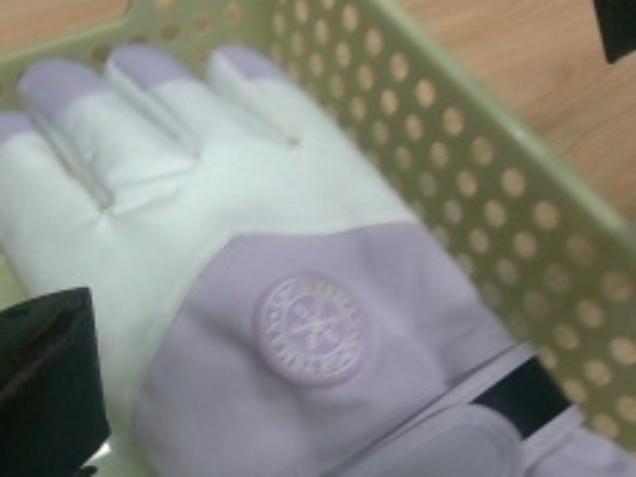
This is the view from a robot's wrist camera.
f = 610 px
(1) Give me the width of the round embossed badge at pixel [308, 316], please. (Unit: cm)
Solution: 2.8
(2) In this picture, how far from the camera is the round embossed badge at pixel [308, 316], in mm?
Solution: 155
